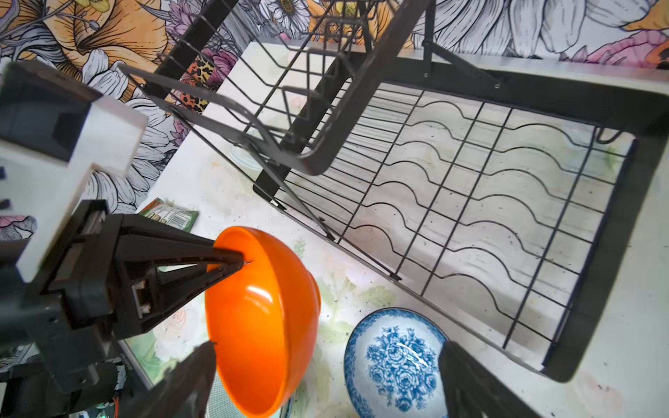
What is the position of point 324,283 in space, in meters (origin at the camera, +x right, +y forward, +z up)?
(-0.005, 0.354, -0.088)

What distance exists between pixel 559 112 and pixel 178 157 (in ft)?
2.380

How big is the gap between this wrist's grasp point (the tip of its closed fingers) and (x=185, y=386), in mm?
49

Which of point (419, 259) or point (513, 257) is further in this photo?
point (419, 259)

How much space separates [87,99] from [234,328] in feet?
0.543

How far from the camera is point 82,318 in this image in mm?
117

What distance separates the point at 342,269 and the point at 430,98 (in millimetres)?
285

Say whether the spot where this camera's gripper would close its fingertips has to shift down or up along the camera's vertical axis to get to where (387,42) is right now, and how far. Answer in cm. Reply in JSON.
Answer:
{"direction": "up", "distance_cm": 14.4}

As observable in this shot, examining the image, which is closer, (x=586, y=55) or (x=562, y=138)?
(x=562, y=138)

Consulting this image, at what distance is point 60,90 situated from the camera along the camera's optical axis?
96mm

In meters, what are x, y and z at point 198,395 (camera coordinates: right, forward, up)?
(-0.040, 0.073, -0.051)

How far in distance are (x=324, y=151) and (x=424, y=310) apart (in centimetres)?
26.1

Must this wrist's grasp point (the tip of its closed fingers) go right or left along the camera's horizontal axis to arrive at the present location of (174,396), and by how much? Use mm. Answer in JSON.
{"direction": "left", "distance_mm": 39}

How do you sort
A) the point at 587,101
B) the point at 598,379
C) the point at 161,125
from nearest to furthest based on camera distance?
1. the point at 598,379
2. the point at 587,101
3. the point at 161,125

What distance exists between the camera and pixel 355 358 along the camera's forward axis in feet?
0.906

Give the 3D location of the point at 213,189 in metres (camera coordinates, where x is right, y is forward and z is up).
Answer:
(-0.246, 0.505, 0.064)

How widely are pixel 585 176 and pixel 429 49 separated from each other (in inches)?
9.05

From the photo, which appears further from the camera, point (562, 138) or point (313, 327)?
point (562, 138)

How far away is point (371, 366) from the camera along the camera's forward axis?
0.287m

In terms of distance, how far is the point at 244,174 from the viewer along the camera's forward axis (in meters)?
0.489

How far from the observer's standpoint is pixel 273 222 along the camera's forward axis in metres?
0.423

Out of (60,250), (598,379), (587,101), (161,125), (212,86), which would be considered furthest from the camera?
(212,86)

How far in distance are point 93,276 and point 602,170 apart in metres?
0.458

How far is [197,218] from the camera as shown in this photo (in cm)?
49.4

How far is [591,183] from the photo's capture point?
0.262 metres

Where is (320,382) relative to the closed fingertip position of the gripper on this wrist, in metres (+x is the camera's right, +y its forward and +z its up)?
(-0.008, 0.221, -0.152)

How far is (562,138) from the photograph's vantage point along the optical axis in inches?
11.23
